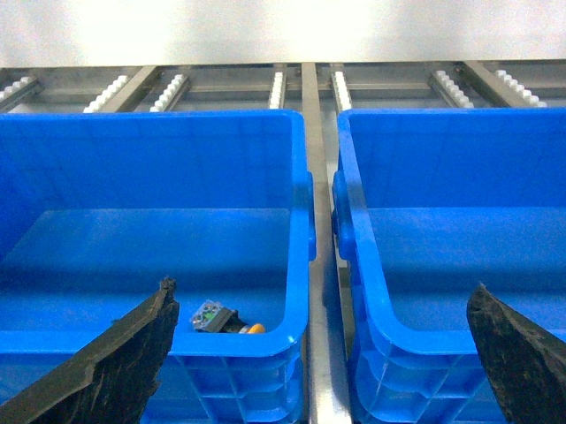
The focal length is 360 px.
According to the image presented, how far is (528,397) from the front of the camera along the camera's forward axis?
0.079m

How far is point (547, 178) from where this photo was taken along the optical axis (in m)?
0.503

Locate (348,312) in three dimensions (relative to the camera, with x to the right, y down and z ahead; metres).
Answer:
(0.068, 0.102, 0.410)

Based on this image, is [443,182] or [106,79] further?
[106,79]

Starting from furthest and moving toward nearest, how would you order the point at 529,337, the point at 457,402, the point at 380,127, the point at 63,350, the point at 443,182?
1. the point at 443,182
2. the point at 380,127
3. the point at 457,402
4. the point at 63,350
5. the point at 529,337

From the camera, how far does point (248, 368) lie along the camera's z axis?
23.2cm

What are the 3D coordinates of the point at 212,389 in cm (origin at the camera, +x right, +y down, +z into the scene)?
(-5.7, 12.3, 26.5)

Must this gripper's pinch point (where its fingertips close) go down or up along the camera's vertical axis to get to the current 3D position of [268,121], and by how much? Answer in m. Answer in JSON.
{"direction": "up", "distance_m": 0.150}

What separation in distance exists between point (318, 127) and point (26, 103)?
855 mm

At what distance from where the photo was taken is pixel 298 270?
0.257 meters

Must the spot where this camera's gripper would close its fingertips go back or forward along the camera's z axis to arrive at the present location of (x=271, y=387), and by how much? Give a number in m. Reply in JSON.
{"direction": "forward", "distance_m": 0.167}

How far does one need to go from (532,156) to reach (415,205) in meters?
0.163

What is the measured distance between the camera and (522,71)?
997mm

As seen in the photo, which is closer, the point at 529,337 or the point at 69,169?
the point at 529,337

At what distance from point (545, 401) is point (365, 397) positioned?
253mm

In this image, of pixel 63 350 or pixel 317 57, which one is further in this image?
pixel 317 57

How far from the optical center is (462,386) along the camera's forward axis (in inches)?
10.04

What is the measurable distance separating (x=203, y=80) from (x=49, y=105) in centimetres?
46.4

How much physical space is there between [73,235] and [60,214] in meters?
0.058

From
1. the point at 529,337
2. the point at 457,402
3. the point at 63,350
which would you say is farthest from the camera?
the point at 457,402

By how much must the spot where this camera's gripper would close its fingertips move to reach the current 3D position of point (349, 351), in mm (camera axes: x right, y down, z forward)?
(53, 109, 268)

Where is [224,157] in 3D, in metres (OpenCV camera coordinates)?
(-0.088, -0.089, 0.479)

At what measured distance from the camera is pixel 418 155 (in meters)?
0.477

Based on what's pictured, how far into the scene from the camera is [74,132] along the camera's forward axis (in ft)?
1.513

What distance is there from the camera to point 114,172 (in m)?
0.504

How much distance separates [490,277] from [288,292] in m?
0.333

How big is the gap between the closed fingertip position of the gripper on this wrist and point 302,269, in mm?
157
